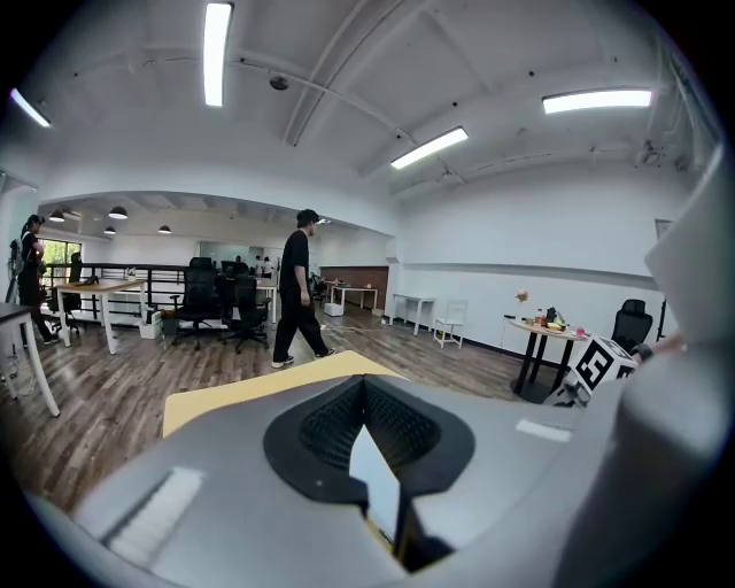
Q: For the log: distance between the table located at (229, 395) and the person located at (298, 292)?
[A] 73 centimetres [B] 137 centimetres
A: B
Q: I want to know how far the table located at (229, 395) is from the camera.
[A] 67 centimetres [B] 31 centimetres [C] 21 centimetres [D] 46 centimetres
A: B
Q: Please verify whether the lens is less than 100 centimetres from the spot at (227, 331).
[A] Yes [B] No
A: B
Q: I'd like the distance from the camera to the spot at (231, 156).
[A] 202 centimetres [B] 393 centimetres [C] 104 centimetres [D] 763 centimetres
A: A
Q: How much more distant from the viewpoint is the spot at (346, 309) than the spot at (301, 217)?
[A] 108 centimetres [B] 702 centimetres [C] 201 centimetres [D] 376 centimetres
A: D
Q: Please report the distance between the lens and the person located at (298, 292).
[A] 241 centimetres [B] 162 centimetres [C] 358 centimetres
A: B
Q: depth from camera for the spot at (403, 252)
[A] 204 centimetres [B] 425 centimetres
A: B
Q: I'm trying to tell which is farther from the camera, the spot at (451, 347) or the spot at (346, 224).
[A] the spot at (451, 347) [B] the spot at (346, 224)
A: B
